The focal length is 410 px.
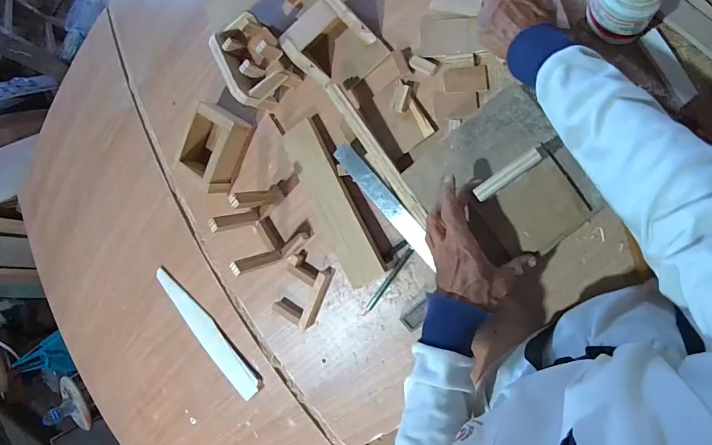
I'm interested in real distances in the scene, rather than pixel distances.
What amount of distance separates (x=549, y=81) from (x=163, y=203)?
70.5 cm

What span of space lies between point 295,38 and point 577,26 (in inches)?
14.94

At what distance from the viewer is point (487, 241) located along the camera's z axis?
1.493ft

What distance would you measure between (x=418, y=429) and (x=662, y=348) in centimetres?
27.4

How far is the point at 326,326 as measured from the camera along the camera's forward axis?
614 mm

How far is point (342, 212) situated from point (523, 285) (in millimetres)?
259

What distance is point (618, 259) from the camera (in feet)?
1.441

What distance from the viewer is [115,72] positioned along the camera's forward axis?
82.9 cm

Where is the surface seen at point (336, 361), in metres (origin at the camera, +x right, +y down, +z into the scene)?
(-0.036, 0.212, 0.613)

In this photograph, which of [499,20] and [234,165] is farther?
[234,165]

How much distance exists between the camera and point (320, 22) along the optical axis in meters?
0.519

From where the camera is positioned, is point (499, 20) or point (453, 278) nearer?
point (499, 20)

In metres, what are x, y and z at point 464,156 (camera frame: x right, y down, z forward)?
(0.126, -0.080, 0.471)

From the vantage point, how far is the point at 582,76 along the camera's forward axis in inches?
11.86

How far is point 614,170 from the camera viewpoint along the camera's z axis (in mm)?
280

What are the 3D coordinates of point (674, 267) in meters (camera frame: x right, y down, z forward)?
(0.209, 0.026, 0.211)

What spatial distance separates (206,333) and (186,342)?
7.2 cm

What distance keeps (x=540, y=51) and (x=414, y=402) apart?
1.278 ft

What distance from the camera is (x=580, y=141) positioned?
0.320 m

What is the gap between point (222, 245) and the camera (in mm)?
695
